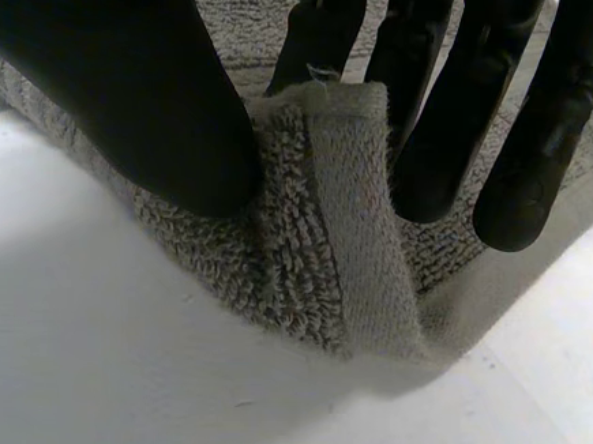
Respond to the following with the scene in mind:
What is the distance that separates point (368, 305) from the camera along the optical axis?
0.12 m

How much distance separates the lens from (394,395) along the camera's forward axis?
0.12 meters

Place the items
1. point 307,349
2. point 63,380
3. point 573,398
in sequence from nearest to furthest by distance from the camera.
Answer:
point 63,380 → point 307,349 → point 573,398

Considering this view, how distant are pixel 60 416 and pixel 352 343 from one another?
0.06 m

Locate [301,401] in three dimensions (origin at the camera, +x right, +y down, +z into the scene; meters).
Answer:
(0.001, 0.038, 0.112)

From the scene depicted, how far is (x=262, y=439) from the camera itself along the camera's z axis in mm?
104

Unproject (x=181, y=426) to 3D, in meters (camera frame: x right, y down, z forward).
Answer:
(-0.021, 0.038, 0.100)

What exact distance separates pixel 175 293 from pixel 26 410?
1.36 inches

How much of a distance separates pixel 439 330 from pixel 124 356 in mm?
79

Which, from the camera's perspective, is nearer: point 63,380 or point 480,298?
point 63,380

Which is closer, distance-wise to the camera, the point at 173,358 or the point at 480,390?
the point at 173,358

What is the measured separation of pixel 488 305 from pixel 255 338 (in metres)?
0.07

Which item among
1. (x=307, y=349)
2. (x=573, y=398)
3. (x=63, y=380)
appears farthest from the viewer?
(x=573, y=398)

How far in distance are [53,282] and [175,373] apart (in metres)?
0.03

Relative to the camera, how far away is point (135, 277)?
0.12 meters

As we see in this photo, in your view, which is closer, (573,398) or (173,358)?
(173,358)

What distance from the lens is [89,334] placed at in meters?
0.10

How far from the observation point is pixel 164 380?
4.11 inches

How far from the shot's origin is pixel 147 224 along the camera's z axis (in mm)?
121

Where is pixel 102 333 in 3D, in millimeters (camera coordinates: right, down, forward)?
(-37, 21, 105)

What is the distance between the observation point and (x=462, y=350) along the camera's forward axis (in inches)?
5.49

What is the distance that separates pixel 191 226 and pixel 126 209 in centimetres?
1.8

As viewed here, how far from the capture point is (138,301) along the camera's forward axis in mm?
112
